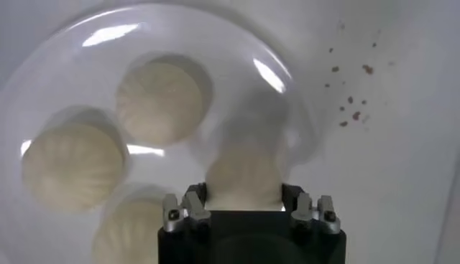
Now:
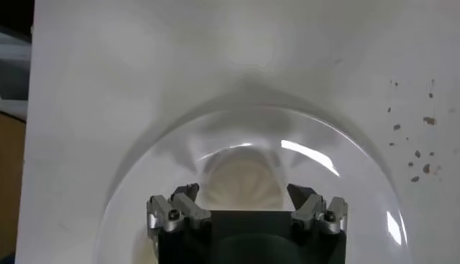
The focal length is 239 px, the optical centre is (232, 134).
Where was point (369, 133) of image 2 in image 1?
[306, 69]
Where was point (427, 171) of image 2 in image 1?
[356, 118]
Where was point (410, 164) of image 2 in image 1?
[342, 109]
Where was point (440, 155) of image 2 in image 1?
[372, 105]
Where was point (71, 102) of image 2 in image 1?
out of view
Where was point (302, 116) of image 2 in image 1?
[235, 31]
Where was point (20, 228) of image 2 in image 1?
out of view
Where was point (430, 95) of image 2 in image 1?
[373, 44]
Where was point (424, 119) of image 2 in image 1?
[363, 66]
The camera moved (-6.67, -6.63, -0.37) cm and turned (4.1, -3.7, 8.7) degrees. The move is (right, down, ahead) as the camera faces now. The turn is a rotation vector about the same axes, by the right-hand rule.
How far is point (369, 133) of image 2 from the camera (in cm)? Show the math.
Match in image 1: (306, 69)
Lens distortion: small
Without the rotation = (306, 69) rotated by (-4.1, 3.7, -8.7) degrees = (312, 74)
Parallax in y = 74 - 133 = -59 px
Pixels from centre = 74 - 134 = -60 px
Depth = (focal length * move down - pixels from centre * move ahead) / parallax = (239 * (-6.63) - (-60) * (-0.37)) / (-59) = (-1584.57 - 22.2) / (-59) = -1606.77 / (-59) = 27.2 cm
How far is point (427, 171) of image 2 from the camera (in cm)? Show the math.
Match in image 1: (356, 118)
Lens distortion: small
Without the rotation = (356, 118) rotated by (-4.1, 3.7, -8.7) degrees = (373, 114)
Parallax in y = 114 - 171 = -57 px
Pixels from centre = 114 - 134 = -20 px
Depth = (focal length * move down - pixels from centre * move ahead) / parallax = (239 * (-6.63) - (-20) * (-0.37)) / (-57) = (-1584.57 - 7.4) / (-57) = -1591.97 / (-57) = 27.9 cm
